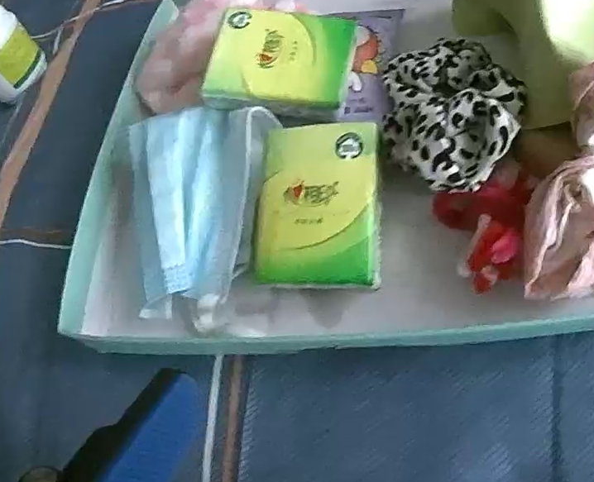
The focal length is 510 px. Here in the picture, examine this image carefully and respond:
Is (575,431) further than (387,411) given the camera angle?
No

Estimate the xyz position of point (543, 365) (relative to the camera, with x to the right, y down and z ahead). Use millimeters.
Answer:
(88, 47, 167)

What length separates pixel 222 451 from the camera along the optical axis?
192 mm

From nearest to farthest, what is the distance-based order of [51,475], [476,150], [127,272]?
[51,475] < [476,150] < [127,272]

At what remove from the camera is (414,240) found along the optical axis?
207 millimetres

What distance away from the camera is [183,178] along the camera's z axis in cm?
22.1

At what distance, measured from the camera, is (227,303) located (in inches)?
8.80

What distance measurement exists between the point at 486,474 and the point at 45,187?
30.1cm

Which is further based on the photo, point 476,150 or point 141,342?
point 141,342

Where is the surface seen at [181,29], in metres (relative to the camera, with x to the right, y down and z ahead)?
(-0.066, -0.112, 0.254)

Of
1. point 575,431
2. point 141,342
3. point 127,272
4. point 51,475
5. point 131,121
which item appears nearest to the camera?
point 51,475

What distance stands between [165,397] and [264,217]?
0.11m

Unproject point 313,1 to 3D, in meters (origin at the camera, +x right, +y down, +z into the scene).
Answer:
(0.006, -0.152, 0.301)

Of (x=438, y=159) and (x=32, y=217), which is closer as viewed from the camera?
(x=438, y=159)

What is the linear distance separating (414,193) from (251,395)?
109mm

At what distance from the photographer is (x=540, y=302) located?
17.5 centimetres

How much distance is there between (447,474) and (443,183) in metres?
0.10

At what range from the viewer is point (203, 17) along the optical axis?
0.810ft

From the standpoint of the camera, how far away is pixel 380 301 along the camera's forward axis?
0.20 meters

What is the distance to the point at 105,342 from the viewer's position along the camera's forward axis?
0.706ft

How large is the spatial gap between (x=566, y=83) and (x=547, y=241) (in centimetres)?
6.6

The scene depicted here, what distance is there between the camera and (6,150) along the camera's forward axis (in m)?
0.35

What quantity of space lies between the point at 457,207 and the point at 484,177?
0.062ft
